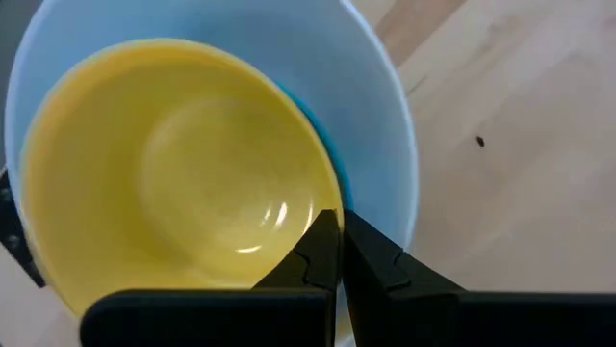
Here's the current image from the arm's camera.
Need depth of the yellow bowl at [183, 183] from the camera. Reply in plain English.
Its depth is about 141 millimetres.
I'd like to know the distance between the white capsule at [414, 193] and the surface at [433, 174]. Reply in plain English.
I can't tell, because I don't see any white capsule.
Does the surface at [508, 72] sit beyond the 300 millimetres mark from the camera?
No
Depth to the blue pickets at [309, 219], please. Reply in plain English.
I can't tell, because I don't see any blue pickets.
